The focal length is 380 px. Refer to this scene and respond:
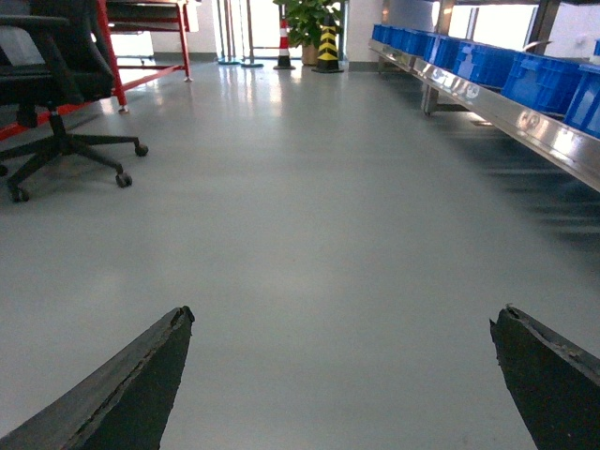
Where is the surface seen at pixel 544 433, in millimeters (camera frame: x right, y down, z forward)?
(52, 44, 82)

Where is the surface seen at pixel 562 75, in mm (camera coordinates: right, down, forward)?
(795, -488, 1149)

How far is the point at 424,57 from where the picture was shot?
226.8 cm

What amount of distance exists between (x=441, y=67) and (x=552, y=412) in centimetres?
219.6

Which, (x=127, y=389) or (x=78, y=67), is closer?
(x=127, y=389)

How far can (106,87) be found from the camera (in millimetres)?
1502

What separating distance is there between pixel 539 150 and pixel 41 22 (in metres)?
1.63

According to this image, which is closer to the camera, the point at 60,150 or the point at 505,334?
the point at 505,334

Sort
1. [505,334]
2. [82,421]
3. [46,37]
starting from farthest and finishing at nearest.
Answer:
1. [46,37]
2. [505,334]
3. [82,421]

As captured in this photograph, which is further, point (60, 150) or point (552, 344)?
point (60, 150)

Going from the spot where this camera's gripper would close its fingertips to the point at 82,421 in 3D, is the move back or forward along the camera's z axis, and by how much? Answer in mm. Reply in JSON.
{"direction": "back", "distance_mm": 37}

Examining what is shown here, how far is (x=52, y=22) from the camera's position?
123.8cm

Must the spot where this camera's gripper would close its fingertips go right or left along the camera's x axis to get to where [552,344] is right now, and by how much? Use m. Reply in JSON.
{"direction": "right", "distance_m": 0.044}

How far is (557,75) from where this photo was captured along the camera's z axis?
1.16 m

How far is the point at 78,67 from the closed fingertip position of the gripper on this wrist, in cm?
175.9

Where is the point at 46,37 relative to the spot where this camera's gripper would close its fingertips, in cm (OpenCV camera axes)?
(-87.4, -67.5, 114.6)

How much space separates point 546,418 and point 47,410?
10.0cm

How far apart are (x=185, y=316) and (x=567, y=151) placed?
47.10 inches

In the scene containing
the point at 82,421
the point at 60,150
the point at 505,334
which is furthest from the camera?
the point at 60,150

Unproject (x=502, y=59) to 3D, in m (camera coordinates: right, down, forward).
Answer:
(0.805, -0.709, 1.517)

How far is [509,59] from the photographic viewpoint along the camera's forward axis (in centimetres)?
150.6

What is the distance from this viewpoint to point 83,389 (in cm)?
7.2

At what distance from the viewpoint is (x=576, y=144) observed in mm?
979

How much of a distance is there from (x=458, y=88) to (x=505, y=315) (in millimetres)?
1857

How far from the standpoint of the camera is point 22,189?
144.3 centimetres

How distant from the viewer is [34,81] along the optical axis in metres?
1.29
